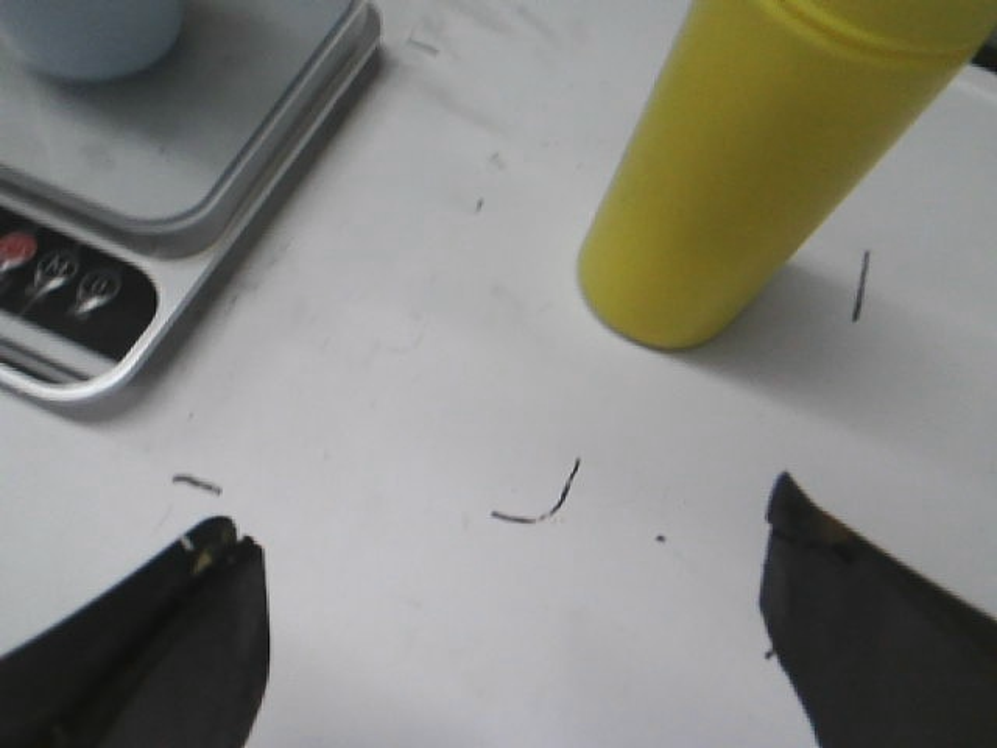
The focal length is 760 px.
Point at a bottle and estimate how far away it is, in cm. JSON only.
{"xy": [781, 97], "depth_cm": 16.7}
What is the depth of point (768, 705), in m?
0.238
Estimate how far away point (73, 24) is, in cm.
22.6
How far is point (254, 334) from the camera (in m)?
0.263
